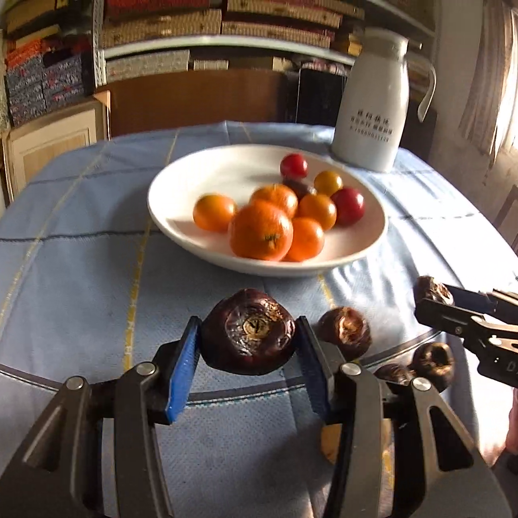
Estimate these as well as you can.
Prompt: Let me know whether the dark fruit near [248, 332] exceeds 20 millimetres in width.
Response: Yes.

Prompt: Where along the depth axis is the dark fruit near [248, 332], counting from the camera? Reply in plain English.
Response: From where the picture was taken, the dark fruit near [248, 332] is about 107 millimetres away.

